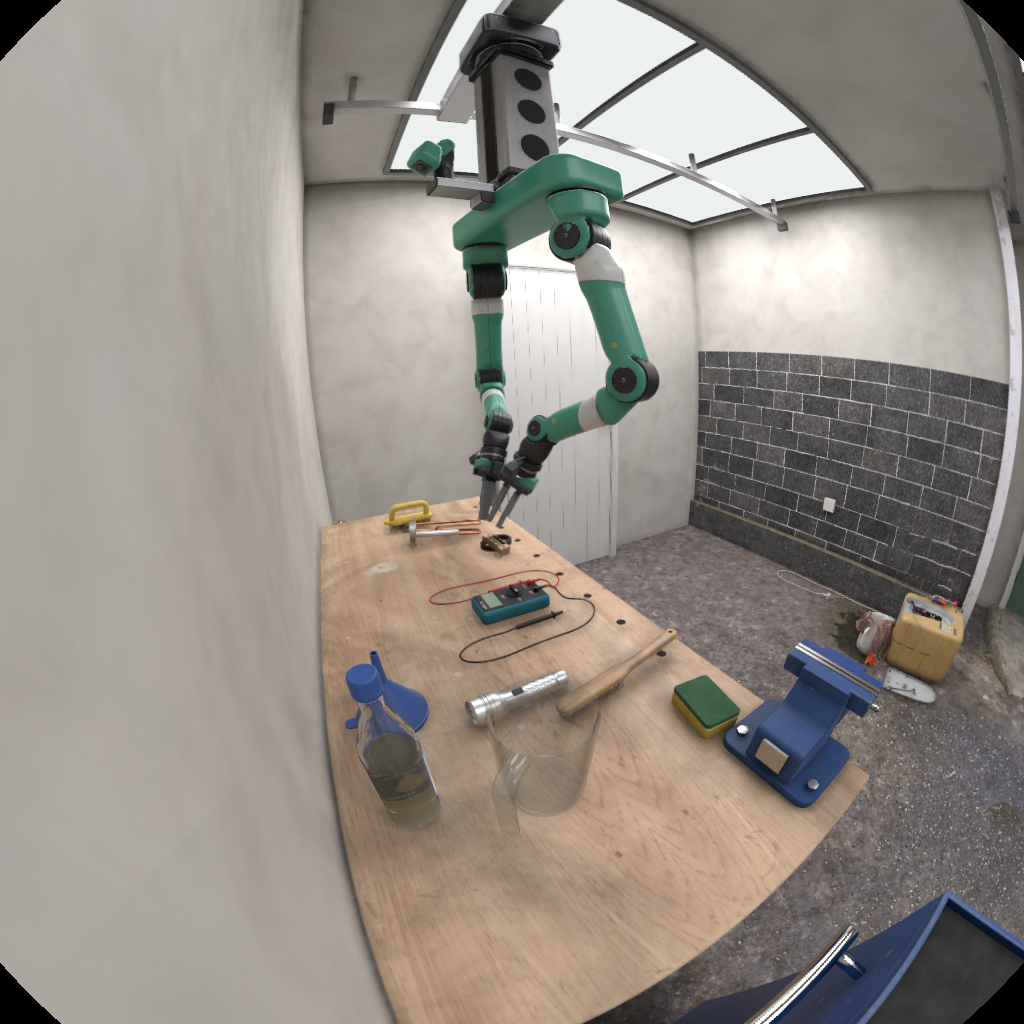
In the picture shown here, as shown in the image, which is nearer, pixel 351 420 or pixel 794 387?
pixel 351 420

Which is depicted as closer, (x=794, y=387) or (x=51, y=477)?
(x=51, y=477)

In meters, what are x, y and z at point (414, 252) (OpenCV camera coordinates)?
(-0.549, -1.460, 1.953)

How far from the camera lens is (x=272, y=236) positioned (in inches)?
26.84

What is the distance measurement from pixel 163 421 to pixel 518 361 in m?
2.263

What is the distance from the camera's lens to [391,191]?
1.771m

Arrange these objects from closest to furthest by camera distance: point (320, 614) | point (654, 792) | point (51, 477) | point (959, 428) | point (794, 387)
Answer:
point (51, 477) < point (654, 792) < point (320, 614) < point (959, 428) < point (794, 387)

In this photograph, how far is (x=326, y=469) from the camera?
6.950 ft

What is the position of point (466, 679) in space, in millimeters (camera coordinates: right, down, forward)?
(-76, 278, 642)

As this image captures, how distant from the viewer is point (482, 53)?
0.577m

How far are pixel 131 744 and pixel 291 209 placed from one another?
1633mm

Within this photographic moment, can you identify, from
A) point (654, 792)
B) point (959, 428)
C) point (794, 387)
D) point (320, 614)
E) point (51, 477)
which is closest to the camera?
point (51, 477)

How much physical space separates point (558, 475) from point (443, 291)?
52.91 inches

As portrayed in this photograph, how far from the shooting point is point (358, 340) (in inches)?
78.34

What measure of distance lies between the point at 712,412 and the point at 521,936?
135.21 inches

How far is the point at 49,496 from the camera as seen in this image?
84mm

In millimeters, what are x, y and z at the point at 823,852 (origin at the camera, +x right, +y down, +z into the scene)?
(1019, 1114, 727)

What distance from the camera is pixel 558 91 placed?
1.021 m

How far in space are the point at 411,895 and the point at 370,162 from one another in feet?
8.510

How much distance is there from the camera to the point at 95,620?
0.104 m

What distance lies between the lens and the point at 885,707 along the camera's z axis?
118.8 cm

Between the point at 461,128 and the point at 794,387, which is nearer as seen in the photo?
the point at 461,128

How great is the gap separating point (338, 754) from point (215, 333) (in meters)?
0.560
